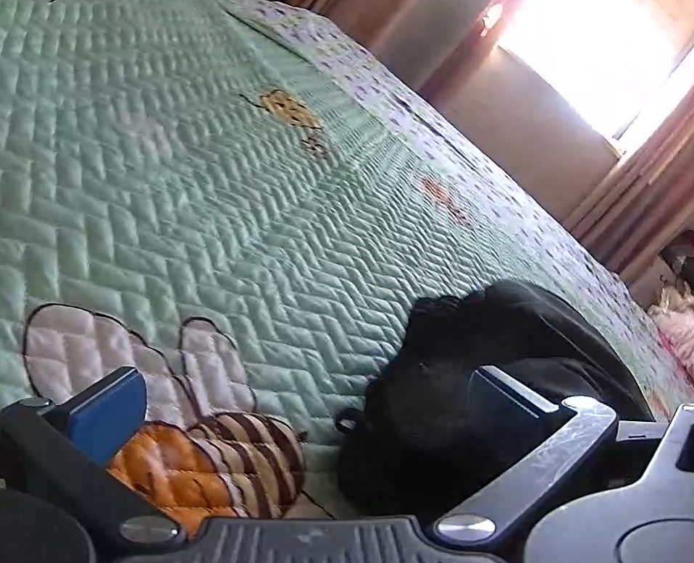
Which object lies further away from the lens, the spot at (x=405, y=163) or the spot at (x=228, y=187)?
The spot at (x=405, y=163).
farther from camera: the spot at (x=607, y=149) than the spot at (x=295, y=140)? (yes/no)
Yes.
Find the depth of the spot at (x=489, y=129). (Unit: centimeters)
243 centimetres.
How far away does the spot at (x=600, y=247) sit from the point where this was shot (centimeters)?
250 centimetres.
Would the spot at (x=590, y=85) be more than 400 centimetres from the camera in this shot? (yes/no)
No.
